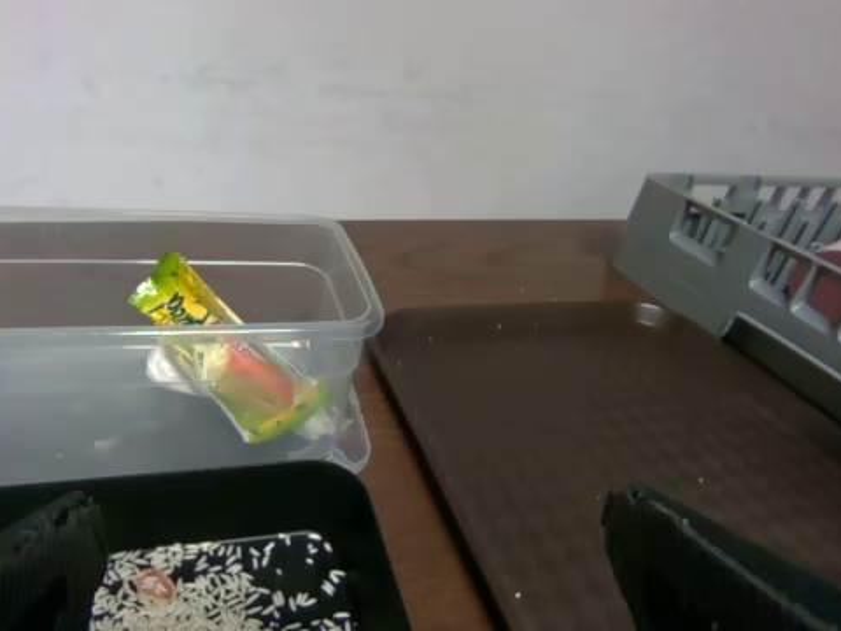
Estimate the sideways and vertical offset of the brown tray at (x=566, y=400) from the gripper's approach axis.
Right by 15.1 centimeters and down by 15.6 centimeters.
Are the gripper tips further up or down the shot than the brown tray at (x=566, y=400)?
Down.
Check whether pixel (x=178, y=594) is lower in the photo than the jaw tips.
Yes.
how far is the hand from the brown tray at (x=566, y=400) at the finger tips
34.0 centimeters.
